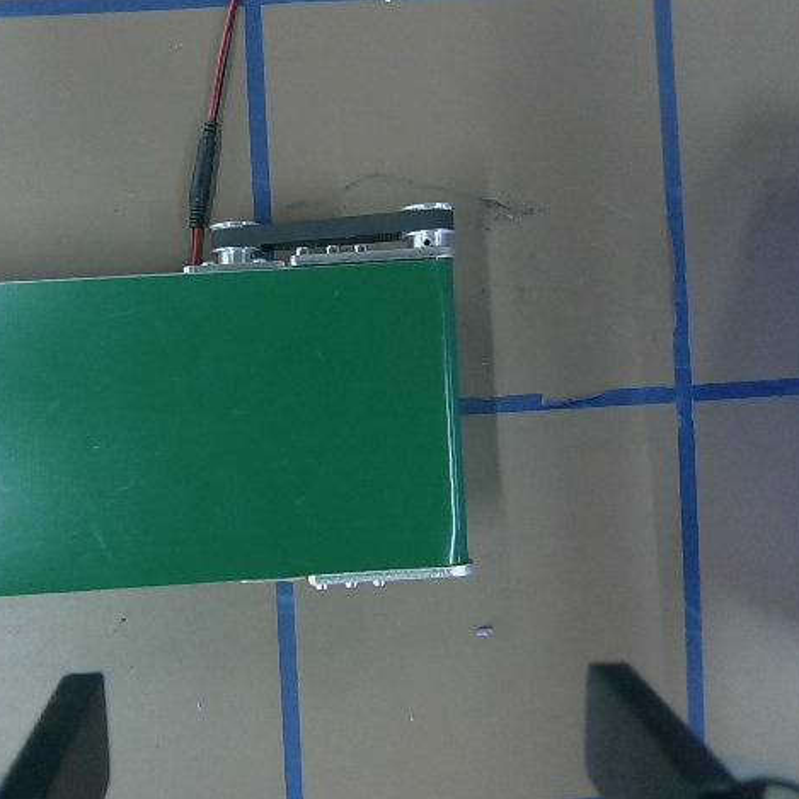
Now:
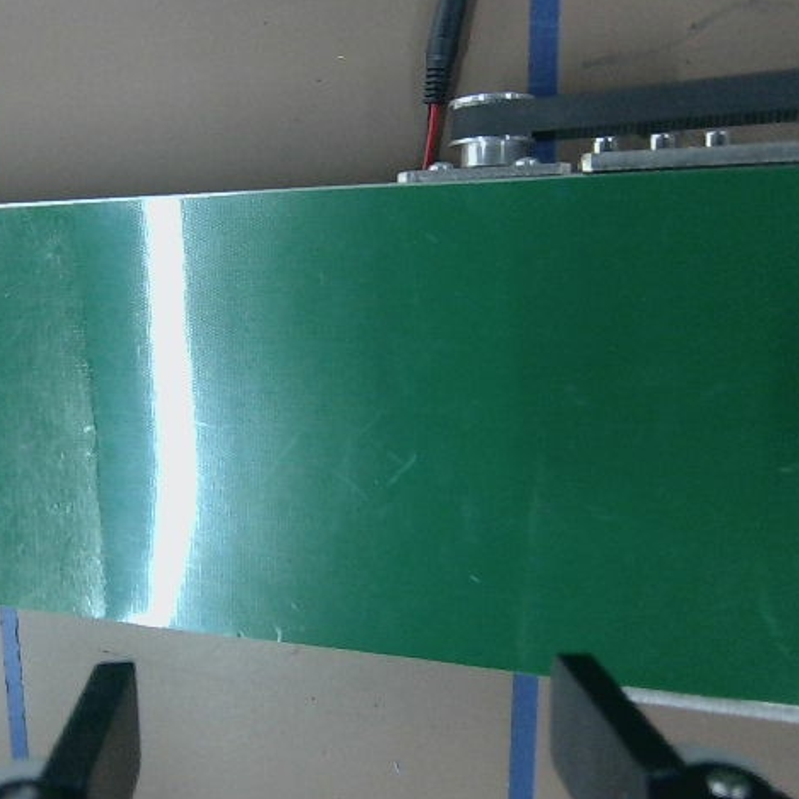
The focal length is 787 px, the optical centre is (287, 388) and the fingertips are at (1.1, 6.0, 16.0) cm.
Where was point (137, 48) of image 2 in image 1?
out of view
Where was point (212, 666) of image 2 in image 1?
[45, 658]
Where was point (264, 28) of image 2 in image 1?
[74, 174]
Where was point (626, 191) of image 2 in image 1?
[315, 276]
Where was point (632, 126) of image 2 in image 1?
[316, 241]
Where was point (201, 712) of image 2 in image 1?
[38, 700]
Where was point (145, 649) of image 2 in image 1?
out of view
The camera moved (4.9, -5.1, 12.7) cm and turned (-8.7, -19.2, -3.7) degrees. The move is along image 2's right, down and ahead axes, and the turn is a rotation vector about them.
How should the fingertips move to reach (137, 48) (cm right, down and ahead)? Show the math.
In image 1: out of view, so can't triangulate
Estimated depth ≈ 32.5 cm
Right of the camera = (x − centre x) × depth / focal length = (137 − 287) × 32.5 / 787 = -6.2 cm
Down from the camera = (y − centre y) × depth / focal length = (48 − 388) × 32.5 / 787 = -14.0 cm
Offset = (right, down, depth) − fingertips = (-6.2, -14.0, 32.5) − (1.1, 6.0, 16.0) = (-7.3, -20.0, 16.5) cm
Would the fingertips close on that exact spot? no
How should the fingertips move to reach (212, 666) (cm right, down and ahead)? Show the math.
In image 1: (45, 658)
Lens distortion: small
Corrected for the turn = (45, 658) rotated by (8.7, 19.2, 3.7) degrees = (308, 514)
Disparity in y = 514 − 666 = -152 px
Pixels from centre = 514 − 388 = 126 px
Depth = (focal length × move down − pixels from centre × move ahead) / disparity = (787 × (-5.1) − 126 × 12.7) / (-152) = (-4013.7 − 1600.2) / (-152) = -5613.9 / (-152) = 36.9 cm
Right of the camera = (x − centre x) × depth / focal length = (212 − 287) × 36.9 / 787 = -3.5 cm
Down from the camera = (y − centre y) × depth / focal length = (666 − 388) × 36.9 / 787 = 13.0 cm
Offset = (right, down, depth) − fingertips = (-3.5, 13.0, 36.9) − (1.1, 6.0, 16.0) = (-4.6, 7.0, 20.9) cm
Would the fingertips close on that exact spot? no
